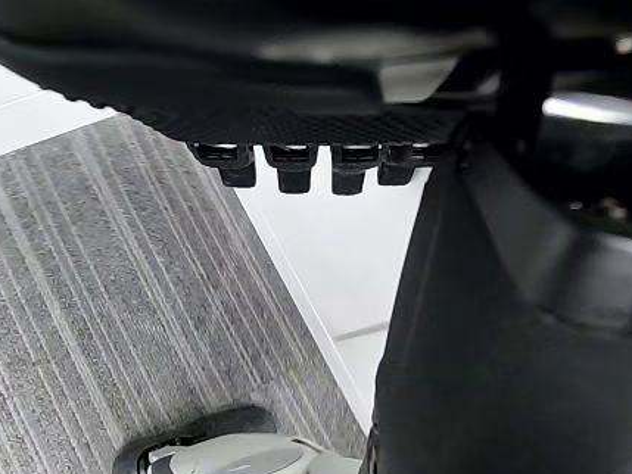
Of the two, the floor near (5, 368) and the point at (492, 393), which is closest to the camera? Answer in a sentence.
In the comparison between the floor near (5, 368) and the point at (492, 393), the closer to the camera is the point at (492, 393).
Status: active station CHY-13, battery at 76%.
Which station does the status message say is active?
The active station is CHY-13.
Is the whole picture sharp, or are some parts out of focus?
The nearest dark parts are blurry.
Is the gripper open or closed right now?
It's hard to tell from this view.
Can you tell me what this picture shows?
It's a close-up view past blurry black parts, with a grey striped carpet-like surface, a white surface, and a partly visible white and dark object at the bottom.
